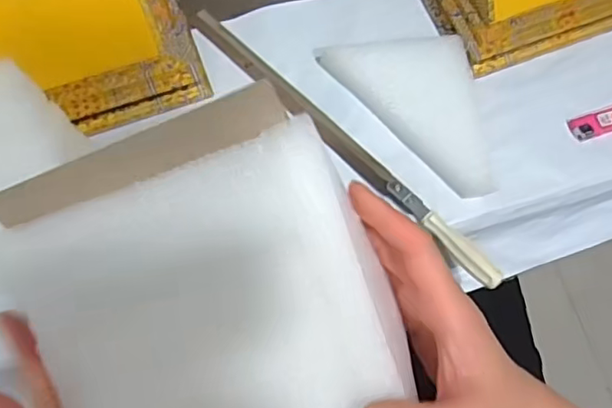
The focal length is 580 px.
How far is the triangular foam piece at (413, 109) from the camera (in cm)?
51.9
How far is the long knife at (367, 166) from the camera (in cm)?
51.4
